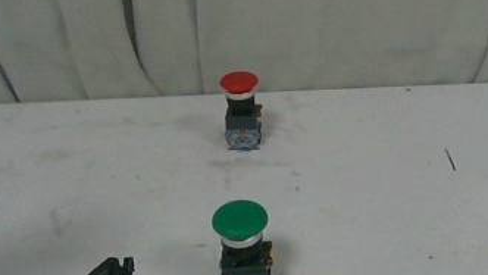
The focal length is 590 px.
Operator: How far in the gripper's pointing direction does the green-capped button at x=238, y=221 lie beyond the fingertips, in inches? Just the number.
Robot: 10
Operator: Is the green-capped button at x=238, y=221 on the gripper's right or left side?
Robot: left
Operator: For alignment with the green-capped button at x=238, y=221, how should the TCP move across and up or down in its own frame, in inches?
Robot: left 2, down 7
